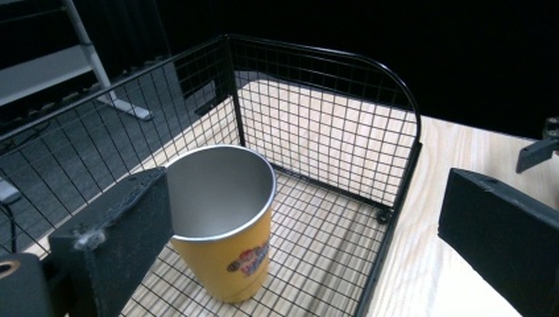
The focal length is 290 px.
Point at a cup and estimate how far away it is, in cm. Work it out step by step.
Location: (222, 175)
Edges: (220, 145), (220, 300)
Span in the image = 300 - 145 = 155 px
Actual span ≈ 12.4 cm
Distance = focal length × actual span / span in the image = 290 × 12.4 / 155 = 23.2 cm
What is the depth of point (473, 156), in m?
0.378
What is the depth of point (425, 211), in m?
0.313
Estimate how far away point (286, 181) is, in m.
0.354
